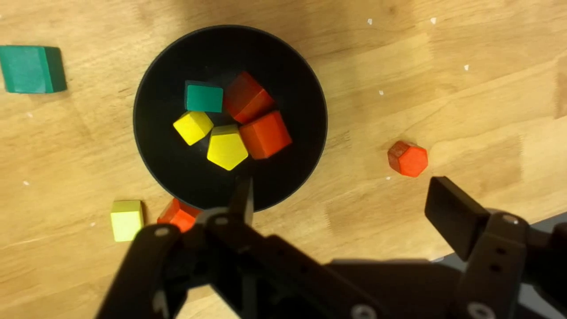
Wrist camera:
(1) Grasp planning: width of the red block at pixel (264,134)? Answer in a sentence.
Solution: The breadth of the red block at pixel (264,134) is about 0.045 m.
(2) I'd like the distance from the camera to the bowl at pixel (223,50). Answer in a sentence.
Solution: The bowl at pixel (223,50) lies at roughly 0.313 m from the camera.
(3) the depth at the red-orange cube box at pixel (180,214)? Answer in a sentence.
Solution: From the viewpoint of this photo, the red-orange cube box at pixel (180,214) is 0.342 m away.
